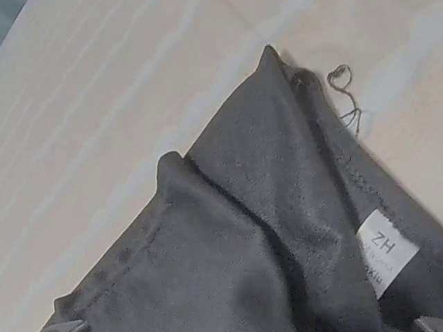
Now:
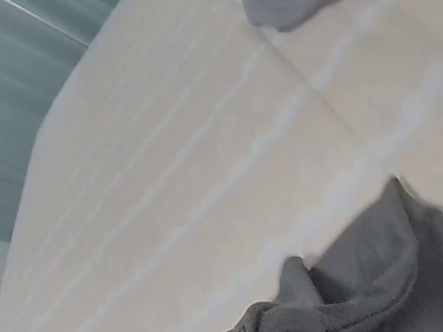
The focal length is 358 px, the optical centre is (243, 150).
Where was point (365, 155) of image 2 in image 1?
[252, 37]
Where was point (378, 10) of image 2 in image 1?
out of view
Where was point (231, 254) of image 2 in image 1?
[132, 150]
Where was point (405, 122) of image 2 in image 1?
[290, 1]
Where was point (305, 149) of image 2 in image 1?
[201, 41]
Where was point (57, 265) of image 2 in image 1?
out of view
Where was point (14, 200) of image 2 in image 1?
out of view
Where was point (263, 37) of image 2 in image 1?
out of view
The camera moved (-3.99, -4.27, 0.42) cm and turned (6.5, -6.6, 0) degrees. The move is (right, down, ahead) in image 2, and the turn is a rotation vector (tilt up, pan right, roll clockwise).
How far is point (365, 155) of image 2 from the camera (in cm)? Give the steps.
In image 1: (252, 37)
Lens distortion: small
Corrected for the turn = (252, 37) rotated by (-6.5, 6.6, 0) degrees = (293, 79)
Parallax in y = 79 - 155 = -76 px
Pixels from centre = 79 - 150 = -71 px
Depth = (focal length · move down - pixels from centre · move ahead) / parallax = (358 · (-4.27) - (-71) · 0.42) / (-76) = (-1528.66 - (-29.82)) / (-76) = -1498.84 / (-76) = 19.7 cm
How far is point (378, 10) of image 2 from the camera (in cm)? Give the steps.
In image 1: out of view, so can't triangulate
Depth ≈ 22.3 cm
